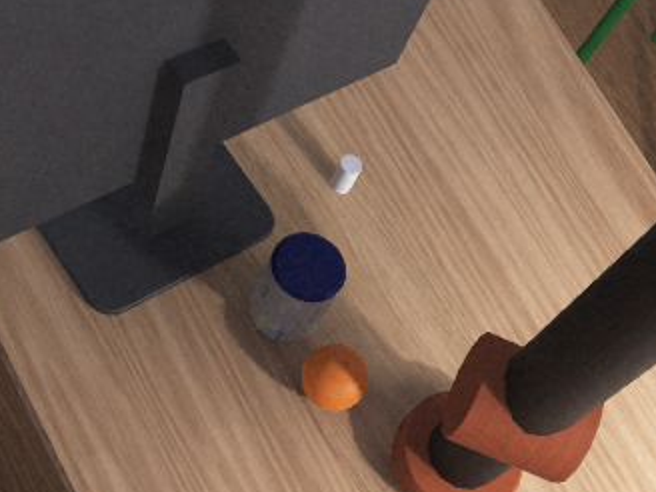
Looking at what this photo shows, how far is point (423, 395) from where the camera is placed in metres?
1.116

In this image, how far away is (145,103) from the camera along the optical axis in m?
0.918

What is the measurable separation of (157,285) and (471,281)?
1.148ft

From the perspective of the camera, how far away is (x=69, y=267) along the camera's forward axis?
1.067 m

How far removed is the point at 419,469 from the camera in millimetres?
1038

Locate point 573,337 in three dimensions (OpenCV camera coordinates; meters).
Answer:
(0.183, 0.068, 0.789)

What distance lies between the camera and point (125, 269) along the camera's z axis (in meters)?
1.082

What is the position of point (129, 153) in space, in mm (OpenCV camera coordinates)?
(-176, -82, 978)

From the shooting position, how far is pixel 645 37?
2.376m

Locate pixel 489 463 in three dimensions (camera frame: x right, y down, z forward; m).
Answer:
(0.147, 0.199, 0.966)

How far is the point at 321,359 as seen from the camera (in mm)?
1044

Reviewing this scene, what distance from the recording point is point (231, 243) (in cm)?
112.7

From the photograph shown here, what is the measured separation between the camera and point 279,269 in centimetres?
101.3
